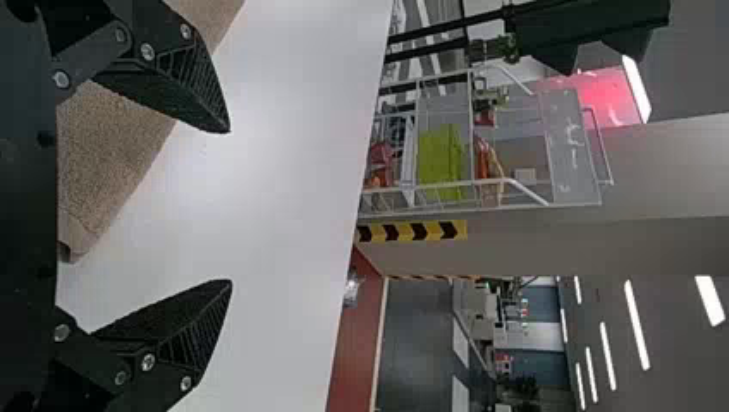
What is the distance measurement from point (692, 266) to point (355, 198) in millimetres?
2692

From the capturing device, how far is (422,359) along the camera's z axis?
4.427 metres

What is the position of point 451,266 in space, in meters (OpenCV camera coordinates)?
(0.612, 0.473, 2.818)

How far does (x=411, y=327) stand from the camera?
4.142 m

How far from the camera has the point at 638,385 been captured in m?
5.504

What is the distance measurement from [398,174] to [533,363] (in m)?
10.930

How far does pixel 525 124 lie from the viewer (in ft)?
8.048

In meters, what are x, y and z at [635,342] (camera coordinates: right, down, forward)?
(3.990, 2.083, 5.565)

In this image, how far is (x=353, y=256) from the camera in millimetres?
2759

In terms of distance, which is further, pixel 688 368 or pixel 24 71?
pixel 688 368

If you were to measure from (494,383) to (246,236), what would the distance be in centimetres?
1257.2

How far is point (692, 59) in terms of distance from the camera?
430.5 centimetres

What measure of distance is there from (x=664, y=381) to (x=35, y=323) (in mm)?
6271

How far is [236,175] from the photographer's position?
386 mm

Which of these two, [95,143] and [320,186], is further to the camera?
[320,186]

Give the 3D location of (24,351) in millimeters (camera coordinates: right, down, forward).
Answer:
(-91, 39, 98)

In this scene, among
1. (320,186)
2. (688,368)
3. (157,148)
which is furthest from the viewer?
(688,368)

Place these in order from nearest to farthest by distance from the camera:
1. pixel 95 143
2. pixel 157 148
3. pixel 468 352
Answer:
1. pixel 95 143
2. pixel 157 148
3. pixel 468 352

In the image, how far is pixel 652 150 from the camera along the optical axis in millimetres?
2155

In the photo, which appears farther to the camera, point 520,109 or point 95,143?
point 520,109

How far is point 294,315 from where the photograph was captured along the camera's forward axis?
18.40 inches

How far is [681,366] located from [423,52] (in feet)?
14.763

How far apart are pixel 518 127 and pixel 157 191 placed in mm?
2531
